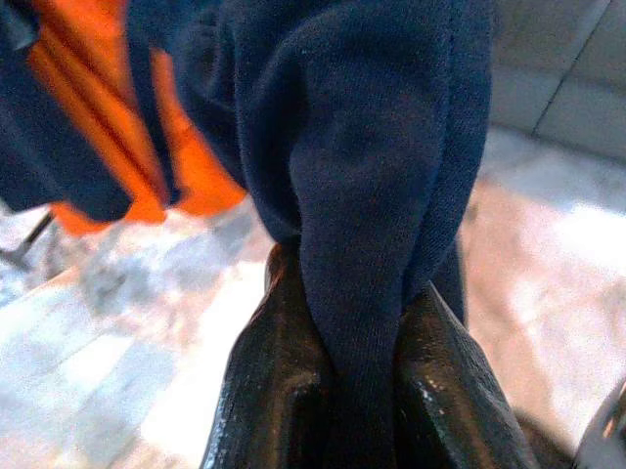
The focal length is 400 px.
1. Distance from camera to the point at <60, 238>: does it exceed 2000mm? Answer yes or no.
no
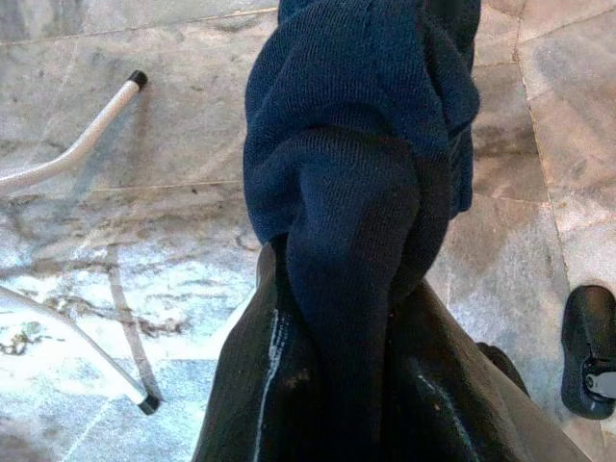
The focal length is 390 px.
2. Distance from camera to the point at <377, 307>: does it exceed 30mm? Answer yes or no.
yes
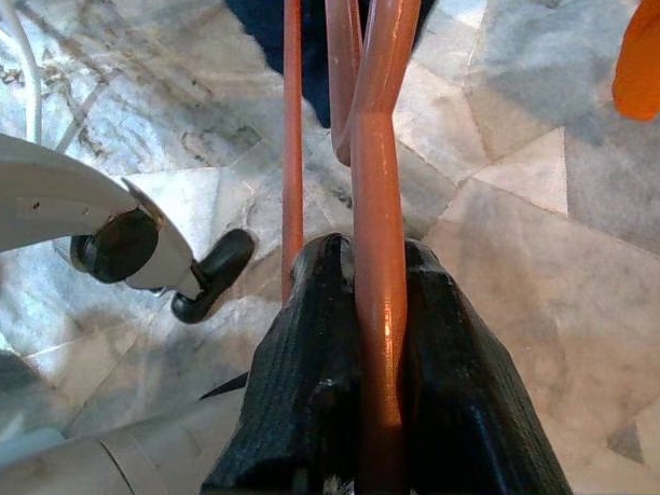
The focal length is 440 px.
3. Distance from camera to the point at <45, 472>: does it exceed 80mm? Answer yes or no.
yes
